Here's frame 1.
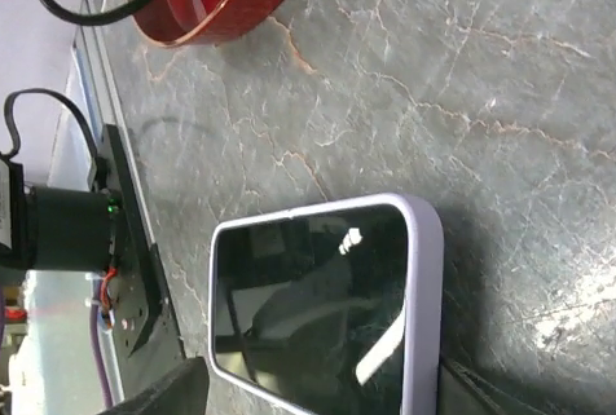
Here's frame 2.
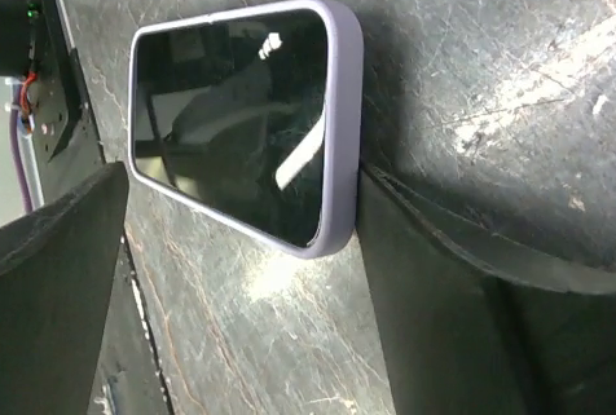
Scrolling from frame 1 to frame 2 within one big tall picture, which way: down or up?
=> Down
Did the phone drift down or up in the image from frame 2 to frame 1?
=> Down
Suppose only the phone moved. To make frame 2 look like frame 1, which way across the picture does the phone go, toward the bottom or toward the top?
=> Toward the bottom
